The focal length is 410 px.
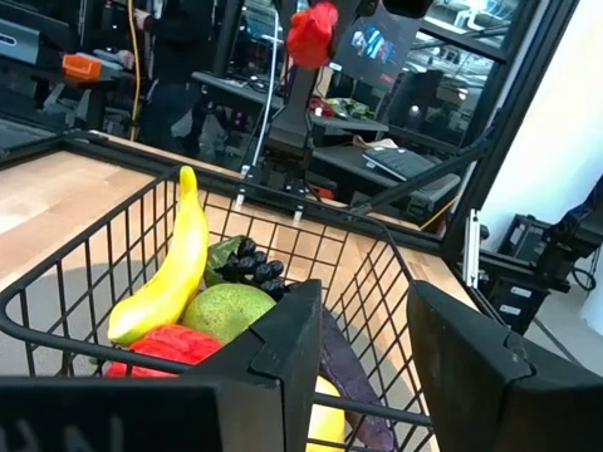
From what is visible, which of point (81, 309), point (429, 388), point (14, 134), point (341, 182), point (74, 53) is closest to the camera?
point (429, 388)

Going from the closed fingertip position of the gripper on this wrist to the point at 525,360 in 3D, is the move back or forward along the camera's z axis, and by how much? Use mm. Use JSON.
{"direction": "back", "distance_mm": 48}

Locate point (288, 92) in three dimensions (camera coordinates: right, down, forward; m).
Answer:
(-0.020, -0.219, 0.670)

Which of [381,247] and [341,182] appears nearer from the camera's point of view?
[381,247]

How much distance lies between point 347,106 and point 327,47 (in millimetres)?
1147

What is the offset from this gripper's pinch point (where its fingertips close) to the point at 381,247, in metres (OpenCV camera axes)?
(0.129, 0.020, 0.627)

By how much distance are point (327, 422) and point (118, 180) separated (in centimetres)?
56.1

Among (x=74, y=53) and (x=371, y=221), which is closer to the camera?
(x=371, y=221)

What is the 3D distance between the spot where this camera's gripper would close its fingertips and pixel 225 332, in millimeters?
207

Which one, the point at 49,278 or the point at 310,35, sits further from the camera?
the point at 49,278

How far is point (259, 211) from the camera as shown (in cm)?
72.6

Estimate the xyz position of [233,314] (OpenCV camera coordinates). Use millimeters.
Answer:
(-49, 64, 299)

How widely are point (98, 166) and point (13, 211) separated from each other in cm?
22.9

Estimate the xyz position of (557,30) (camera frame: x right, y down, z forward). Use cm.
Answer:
(31.5, -24.1, 47.7)

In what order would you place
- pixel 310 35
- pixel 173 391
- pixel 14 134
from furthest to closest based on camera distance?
pixel 14 134
pixel 310 35
pixel 173 391

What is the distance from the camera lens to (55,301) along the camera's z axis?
0.355 m

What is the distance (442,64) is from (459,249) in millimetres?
1788

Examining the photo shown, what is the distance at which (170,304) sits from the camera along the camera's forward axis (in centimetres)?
29.4

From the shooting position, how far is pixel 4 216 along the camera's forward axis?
18.36 inches

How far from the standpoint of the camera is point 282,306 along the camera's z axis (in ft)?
0.282

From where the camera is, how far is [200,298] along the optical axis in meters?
0.308

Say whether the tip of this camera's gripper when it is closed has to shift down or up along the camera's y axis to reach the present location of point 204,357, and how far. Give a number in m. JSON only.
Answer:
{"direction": "down", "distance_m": 0.060}

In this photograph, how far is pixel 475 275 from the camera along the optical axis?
0.677m

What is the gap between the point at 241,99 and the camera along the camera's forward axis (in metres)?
1.157

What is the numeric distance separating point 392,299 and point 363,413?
15.62 inches

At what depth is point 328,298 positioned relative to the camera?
0.501m

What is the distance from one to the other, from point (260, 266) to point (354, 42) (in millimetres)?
605
